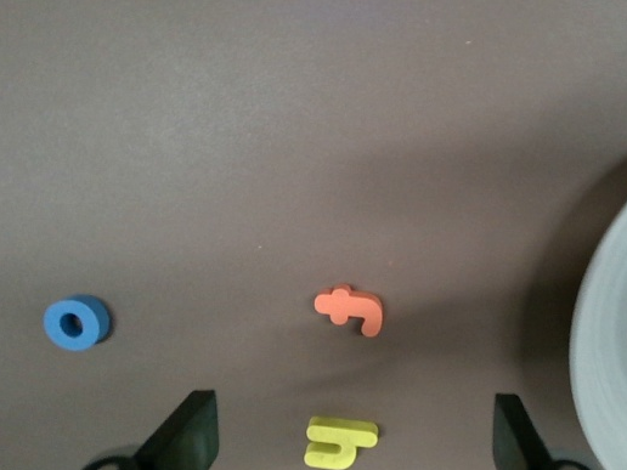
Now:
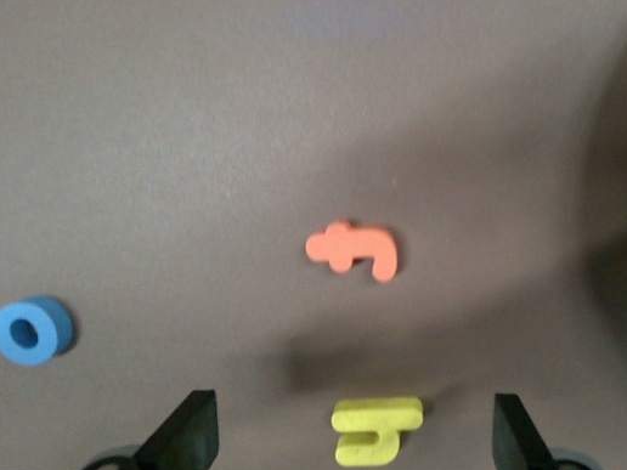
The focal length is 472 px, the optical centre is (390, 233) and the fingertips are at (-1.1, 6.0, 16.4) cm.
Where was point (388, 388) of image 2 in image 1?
[354, 413]
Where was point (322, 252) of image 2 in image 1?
[326, 308]
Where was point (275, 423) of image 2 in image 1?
[261, 426]
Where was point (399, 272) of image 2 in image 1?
[381, 331]
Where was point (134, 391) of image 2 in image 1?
[151, 383]
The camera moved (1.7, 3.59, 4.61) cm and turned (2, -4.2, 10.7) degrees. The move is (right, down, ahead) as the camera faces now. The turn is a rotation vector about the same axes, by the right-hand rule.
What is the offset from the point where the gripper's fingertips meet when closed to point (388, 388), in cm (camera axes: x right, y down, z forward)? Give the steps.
In image 1: (354, 413)
Lens distortion: small
Without the rotation = (354, 413) rotated by (-2, 4.2, -10.7) degrees = (424, 432)
Disparity in y = 432 - 388 = 44 px
Pixels from centre = 432 - 233 = 199 px
Depth = (focal length · move down - pixels from centre · move ahead) / disparity = (472 · 3.59 - 199 · 4.61) / 44 = (1694.48 - 917.39) / 44 = 777.09 / 44 = 17.7 cm
Right of the camera = (x - centre x) · depth / focal length = (388 - 390) · 17.7 / 472 = -0.1 cm
Down from the camera = (y - centre y) · depth / focal length = (388 - 233) · 17.7 / 472 = 5.8 cm
Offset = (right, down, depth) - fingertips = (-0.1, 5.8, 17.7) - (-1.1, 6.0, 16.4) = (1.0, -0.2, 1.3) cm
Between the fingers? maybe
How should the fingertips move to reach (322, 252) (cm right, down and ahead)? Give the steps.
In image 1: (326, 308)
Lens distortion: small
Without the rotation = (326, 308) rotated by (-2, 4.2, -10.7) degrees = (377, 332)
Disparity in y = 332 - 252 = 80 px
Pixels from centre = 332 - 233 = 99 px
Depth = (focal length · move down - pixels from centre · move ahead) / disparity = (472 · 3.59 - 99 · 4.61) / 80 = (1694.48 - 456.39) / 80 = 1238.09 / 80 = 15.5 cm
Right of the camera = (x - centre x) · depth / focal length = (322 - 390) · 15.5 / 472 = -2.2 cm
Down from the camera = (y - centre y) · depth / focal length = (252 - 233) · 15.5 / 472 = 0.6 cm
Offset = (right, down, depth) - fingertips = (-2.2, 0.6, 15.5) - (-1.1, 6.0, 16.4) = (-1.1, -5.4, -0.9) cm
Between the fingers? no
